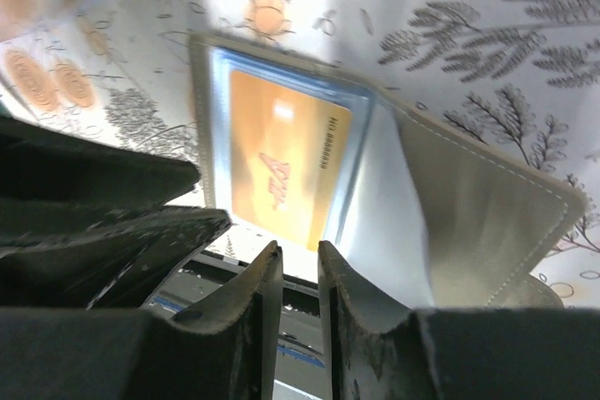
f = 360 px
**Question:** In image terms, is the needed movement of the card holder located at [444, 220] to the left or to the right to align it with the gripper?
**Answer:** left

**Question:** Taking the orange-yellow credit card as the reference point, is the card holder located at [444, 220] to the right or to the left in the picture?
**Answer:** right

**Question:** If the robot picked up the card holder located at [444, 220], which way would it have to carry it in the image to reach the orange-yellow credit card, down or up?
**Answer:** up

